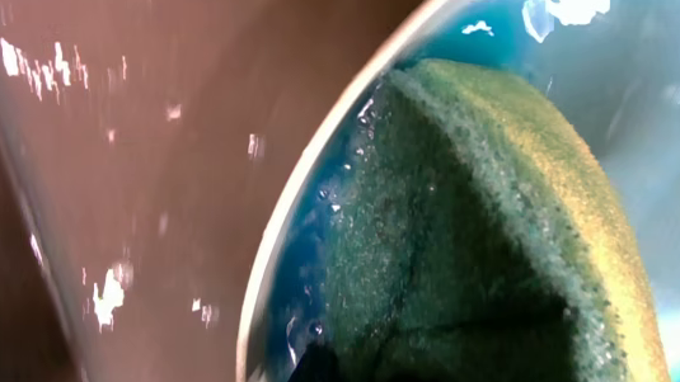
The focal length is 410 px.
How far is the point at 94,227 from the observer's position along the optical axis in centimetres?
8.4

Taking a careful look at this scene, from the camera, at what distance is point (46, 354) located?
0.093 meters

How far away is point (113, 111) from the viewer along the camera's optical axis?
76 millimetres

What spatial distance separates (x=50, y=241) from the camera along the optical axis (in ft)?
0.274

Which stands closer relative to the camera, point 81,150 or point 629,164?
point 81,150

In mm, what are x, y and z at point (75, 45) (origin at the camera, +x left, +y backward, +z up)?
(44, -71, 24)

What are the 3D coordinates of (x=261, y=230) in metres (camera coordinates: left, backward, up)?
(0.017, -0.089, -0.008)

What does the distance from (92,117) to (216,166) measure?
0.89 inches

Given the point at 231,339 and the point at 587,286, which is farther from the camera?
the point at 231,339

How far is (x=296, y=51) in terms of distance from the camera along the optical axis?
7.7 cm

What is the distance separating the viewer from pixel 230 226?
88 mm

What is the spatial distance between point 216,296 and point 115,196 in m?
0.031

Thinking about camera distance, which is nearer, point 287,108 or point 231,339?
point 287,108

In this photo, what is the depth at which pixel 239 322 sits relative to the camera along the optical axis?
0.099 meters

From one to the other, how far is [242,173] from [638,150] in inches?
3.76

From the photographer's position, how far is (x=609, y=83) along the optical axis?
9.0cm

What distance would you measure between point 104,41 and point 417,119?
0.055m

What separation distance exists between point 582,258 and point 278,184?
62 millimetres

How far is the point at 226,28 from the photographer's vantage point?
7.3cm

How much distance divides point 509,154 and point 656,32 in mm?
44

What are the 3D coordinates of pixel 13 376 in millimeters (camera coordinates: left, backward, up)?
(70, -93, -40)
